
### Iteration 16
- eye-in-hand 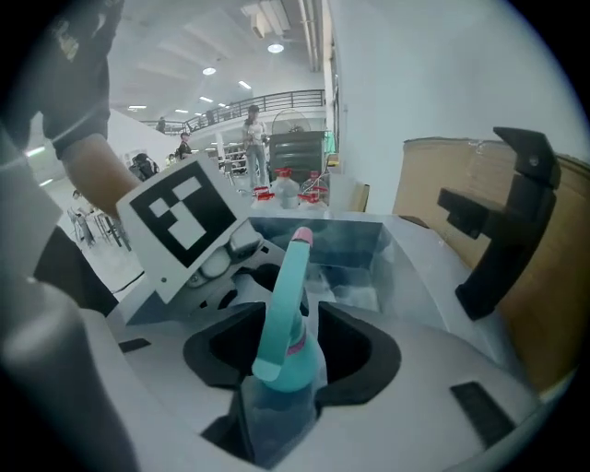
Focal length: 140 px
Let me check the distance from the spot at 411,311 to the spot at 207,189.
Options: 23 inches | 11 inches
11 inches
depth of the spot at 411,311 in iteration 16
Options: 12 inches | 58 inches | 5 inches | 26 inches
5 inches
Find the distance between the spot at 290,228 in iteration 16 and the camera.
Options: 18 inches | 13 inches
13 inches

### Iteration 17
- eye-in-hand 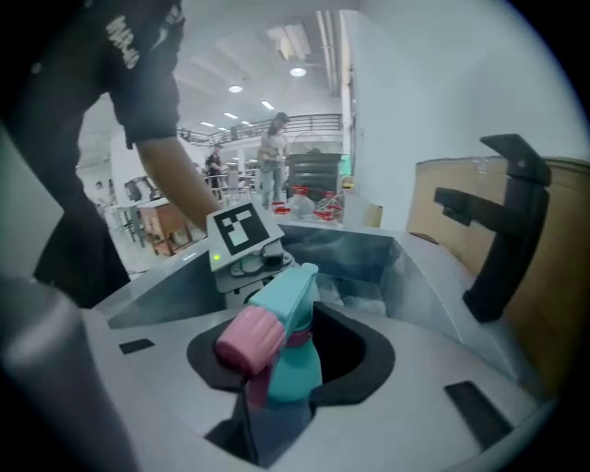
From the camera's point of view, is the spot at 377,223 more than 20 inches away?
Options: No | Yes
Yes
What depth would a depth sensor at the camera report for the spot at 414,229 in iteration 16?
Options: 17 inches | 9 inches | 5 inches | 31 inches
9 inches

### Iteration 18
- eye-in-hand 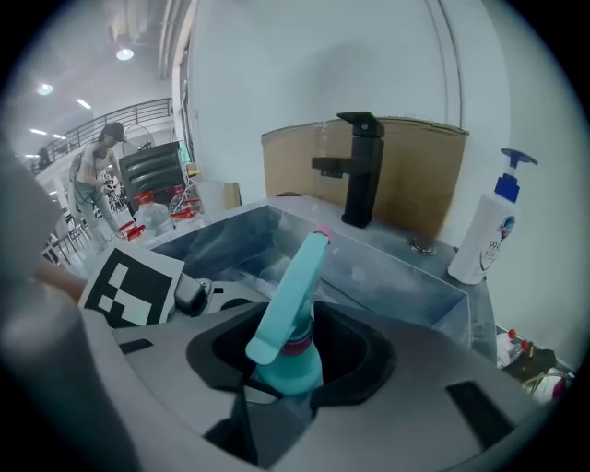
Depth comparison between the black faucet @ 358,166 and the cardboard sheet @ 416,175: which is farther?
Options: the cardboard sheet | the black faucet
the cardboard sheet
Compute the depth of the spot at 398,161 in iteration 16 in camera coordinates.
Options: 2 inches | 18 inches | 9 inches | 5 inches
18 inches
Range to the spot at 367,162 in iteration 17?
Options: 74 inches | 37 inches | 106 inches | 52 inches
52 inches
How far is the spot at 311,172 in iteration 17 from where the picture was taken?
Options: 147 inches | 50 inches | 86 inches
50 inches
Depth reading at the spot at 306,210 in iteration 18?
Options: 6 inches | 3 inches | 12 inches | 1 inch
12 inches
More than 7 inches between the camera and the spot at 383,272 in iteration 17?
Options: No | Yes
Yes
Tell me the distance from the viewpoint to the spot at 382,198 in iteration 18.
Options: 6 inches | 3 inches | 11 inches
11 inches
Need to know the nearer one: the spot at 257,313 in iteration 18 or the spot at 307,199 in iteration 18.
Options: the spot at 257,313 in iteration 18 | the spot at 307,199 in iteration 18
the spot at 257,313 in iteration 18
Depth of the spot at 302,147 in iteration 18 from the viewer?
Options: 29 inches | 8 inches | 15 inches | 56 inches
15 inches
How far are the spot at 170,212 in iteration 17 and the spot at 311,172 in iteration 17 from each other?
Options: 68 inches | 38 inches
68 inches
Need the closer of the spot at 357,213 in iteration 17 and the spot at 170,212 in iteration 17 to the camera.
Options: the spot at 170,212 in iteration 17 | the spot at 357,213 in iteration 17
the spot at 357,213 in iteration 17
